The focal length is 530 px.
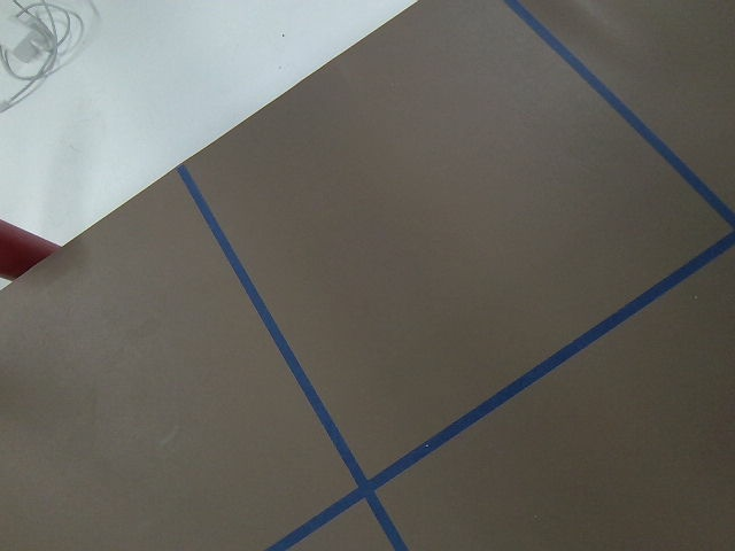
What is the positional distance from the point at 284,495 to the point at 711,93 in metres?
0.551

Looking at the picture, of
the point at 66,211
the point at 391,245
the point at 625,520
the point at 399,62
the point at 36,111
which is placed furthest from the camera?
the point at 36,111

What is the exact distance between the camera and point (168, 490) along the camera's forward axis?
20.02 inches

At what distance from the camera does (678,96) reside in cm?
51.1

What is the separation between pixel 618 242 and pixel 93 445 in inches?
21.49

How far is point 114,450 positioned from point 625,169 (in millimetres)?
567

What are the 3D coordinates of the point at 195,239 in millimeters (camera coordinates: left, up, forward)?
(185, 41, 575)

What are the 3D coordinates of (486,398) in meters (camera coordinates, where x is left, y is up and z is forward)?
(-0.106, -0.108, 0.474)

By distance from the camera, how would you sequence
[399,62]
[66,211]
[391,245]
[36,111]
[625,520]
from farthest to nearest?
[36,111], [66,211], [399,62], [391,245], [625,520]

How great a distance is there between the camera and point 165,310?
22.05 inches

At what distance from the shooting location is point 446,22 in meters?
0.584

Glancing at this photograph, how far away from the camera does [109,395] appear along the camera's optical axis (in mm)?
547

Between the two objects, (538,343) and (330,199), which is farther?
(330,199)

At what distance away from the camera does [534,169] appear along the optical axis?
521mm

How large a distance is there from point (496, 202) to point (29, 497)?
0.553 meters

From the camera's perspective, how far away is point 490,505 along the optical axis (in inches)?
17.75

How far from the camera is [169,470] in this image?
514 millimetres

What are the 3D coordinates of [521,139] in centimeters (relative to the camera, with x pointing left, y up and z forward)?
(-15.4, 13.8, 53.2)

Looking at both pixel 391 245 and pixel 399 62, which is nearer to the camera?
pixel 391 245

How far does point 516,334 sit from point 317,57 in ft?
1.537

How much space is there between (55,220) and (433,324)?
566 mm

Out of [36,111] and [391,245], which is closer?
[391,245]

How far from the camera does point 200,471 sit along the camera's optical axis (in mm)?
508
